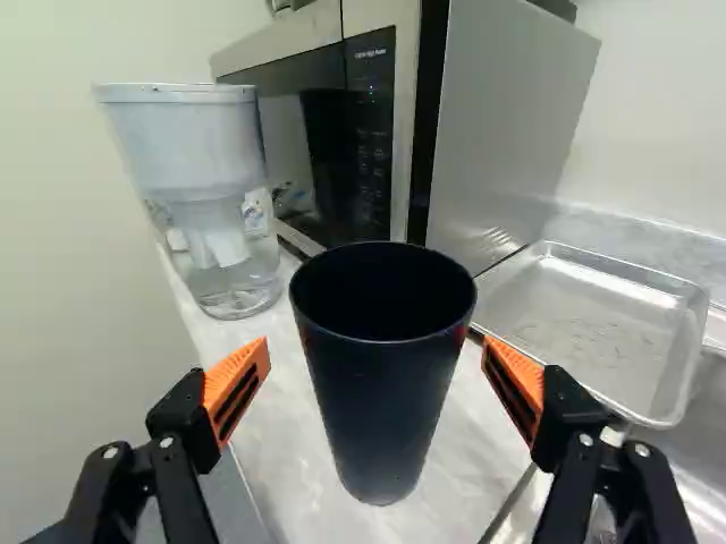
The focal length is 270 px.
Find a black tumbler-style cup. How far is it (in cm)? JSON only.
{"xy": [381, 308], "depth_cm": 18.5}
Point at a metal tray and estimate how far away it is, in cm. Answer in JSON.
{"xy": [621, 323], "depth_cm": 33.2}
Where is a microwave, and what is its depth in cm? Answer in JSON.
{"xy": [420, 118], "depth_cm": 20.5}
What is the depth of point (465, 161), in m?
0.259
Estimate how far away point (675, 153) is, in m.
0.370
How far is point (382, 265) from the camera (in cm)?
17.0
